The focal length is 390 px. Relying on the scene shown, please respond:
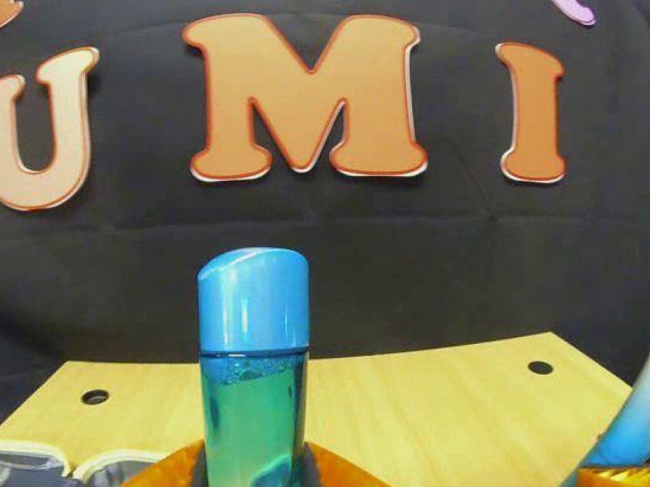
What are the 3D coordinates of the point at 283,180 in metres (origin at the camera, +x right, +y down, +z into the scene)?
(-0.066, -0.119, 0.615)

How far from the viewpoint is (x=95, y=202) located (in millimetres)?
556

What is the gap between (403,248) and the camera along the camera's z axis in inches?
27.27

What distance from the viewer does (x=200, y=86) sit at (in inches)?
21.29

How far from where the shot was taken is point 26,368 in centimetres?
61.6

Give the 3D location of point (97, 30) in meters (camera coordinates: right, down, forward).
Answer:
(-0.355, -0.435, 0.464)

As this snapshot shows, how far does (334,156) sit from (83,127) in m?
0.425

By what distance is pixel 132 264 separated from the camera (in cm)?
60.4

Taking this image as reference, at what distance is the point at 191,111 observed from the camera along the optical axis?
55.0cm

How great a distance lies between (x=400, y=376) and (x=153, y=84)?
741 mm

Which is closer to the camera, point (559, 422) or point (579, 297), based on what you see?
point (559, 422)

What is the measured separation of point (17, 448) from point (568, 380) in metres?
0.969

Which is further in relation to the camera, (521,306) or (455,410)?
(521,306)

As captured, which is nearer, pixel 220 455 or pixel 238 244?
pixel 220 455

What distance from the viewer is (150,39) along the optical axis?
0.495m

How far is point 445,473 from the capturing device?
41.3cm

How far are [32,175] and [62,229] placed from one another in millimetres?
129

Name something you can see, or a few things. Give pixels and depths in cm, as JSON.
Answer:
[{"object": "blue-capped bottle", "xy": [253, 406], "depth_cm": 10.4}]
